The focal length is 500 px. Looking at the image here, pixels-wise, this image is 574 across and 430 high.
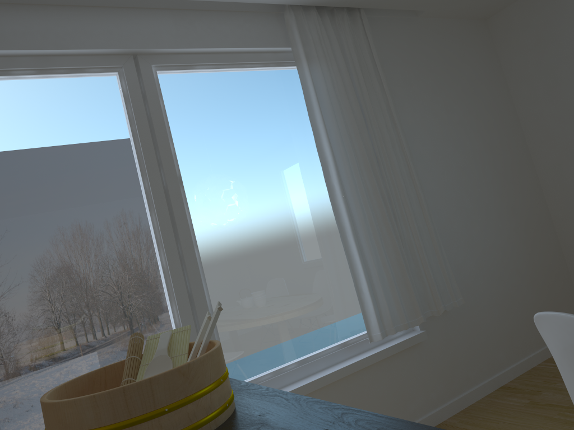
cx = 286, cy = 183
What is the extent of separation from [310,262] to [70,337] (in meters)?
1.34

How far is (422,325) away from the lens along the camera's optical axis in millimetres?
3120

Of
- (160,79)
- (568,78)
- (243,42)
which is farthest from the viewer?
(568,78)

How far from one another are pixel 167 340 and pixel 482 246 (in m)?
2.89

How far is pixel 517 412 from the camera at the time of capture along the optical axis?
2875 millimetres

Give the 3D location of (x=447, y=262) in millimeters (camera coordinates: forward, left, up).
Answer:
(3256, -1054, -516)

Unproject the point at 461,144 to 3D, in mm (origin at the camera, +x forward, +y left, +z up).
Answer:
(3717, -1308, 293)

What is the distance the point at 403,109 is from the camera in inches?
138

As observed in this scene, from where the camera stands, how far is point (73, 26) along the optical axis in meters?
2.49

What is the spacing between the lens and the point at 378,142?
10.6ft

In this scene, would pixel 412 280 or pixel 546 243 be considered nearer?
pixel 412 280

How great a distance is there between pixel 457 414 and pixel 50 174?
8.90 ft

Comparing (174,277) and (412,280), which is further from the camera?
(412,280)

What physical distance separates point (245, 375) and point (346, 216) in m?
1.05

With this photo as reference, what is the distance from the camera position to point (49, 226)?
7.56 ft

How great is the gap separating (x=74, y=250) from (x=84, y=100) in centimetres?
76

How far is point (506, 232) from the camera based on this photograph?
12.2ft

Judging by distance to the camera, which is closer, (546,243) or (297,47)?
(297,47)

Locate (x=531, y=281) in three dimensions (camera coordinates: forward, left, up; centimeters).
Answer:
(373, -184, -74)

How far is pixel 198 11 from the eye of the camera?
287 cm

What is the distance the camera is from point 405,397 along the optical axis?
2.93 meters

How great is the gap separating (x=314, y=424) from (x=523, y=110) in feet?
12.9

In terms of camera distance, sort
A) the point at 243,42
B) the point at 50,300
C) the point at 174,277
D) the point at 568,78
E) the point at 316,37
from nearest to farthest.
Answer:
the point at 50,300
the point at 174,277
the point at 243,42
the point at 316,37
the point at 568,78
